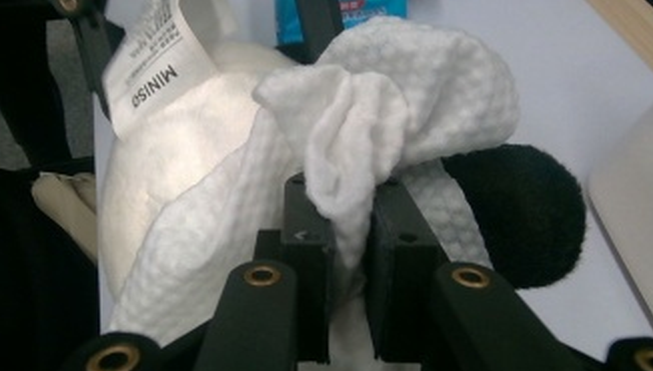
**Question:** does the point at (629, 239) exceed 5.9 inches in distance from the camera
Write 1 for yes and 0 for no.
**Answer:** 1

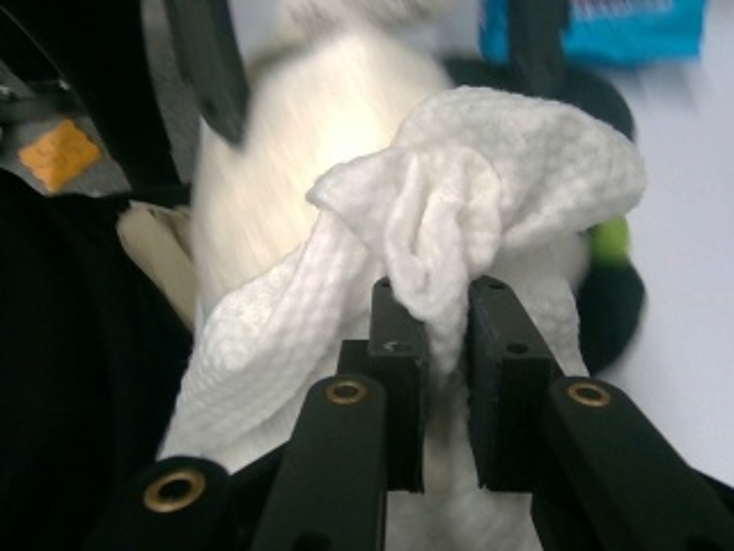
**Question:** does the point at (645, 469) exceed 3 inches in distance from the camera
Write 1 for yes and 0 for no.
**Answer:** 0

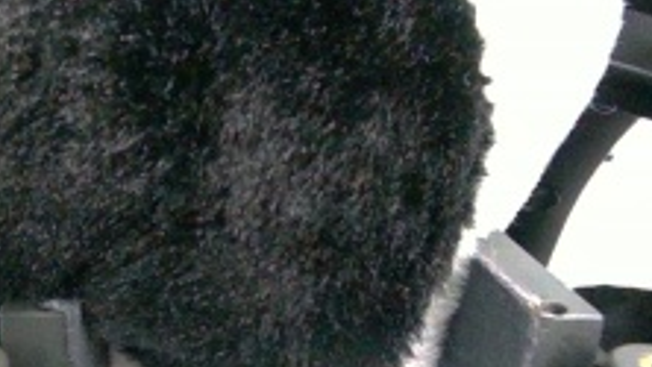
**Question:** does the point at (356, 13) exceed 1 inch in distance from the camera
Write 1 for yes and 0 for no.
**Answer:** 1

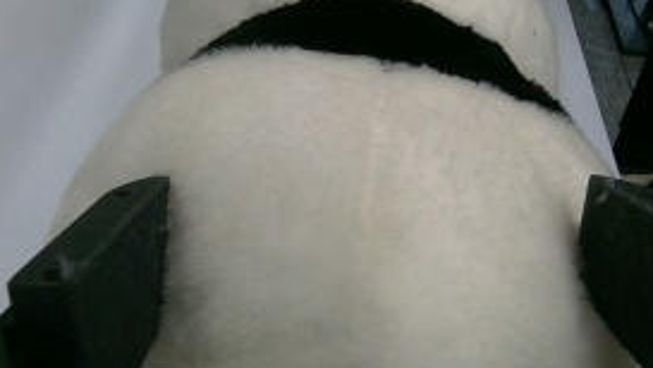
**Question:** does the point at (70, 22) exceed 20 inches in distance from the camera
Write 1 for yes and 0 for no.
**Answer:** 0

